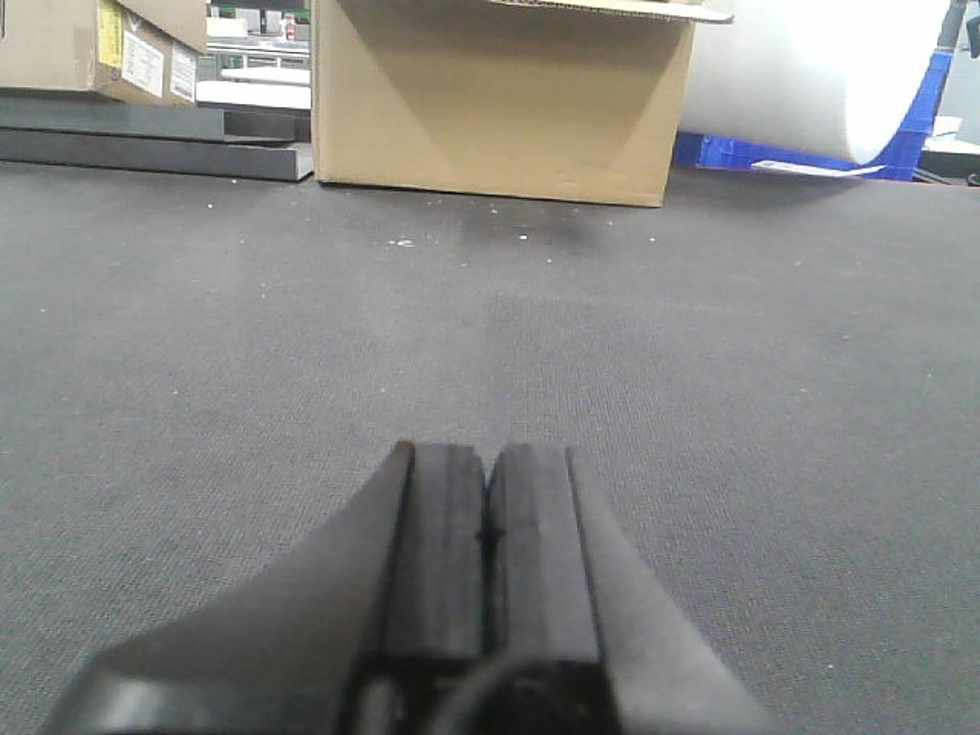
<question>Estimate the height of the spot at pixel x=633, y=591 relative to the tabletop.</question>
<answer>It's 15.1 cm up.</answer>
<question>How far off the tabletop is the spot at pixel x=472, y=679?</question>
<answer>It's 14.8 cm up.</answer>
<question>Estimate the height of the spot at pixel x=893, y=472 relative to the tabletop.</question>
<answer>It's 0.0 cm up.</answer>
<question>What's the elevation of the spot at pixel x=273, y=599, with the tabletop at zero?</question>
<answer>It's 15.3 cm up.</answer>
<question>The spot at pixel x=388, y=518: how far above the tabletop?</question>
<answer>It's 14.9 cm up.</answer>
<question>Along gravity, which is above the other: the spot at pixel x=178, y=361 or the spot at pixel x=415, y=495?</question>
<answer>The spot at pixel x=415, y=495 is higher.</answer>
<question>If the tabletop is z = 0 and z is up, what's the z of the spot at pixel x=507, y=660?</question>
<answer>Its height is 15.1 cm.</answer>
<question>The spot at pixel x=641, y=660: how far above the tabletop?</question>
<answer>It's 15.4 cm up.</answer>
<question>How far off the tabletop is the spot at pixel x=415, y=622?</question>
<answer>Its height is 14.8 cm.</answer>
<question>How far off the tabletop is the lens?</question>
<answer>The camera is at 20.6 cm.</answer>
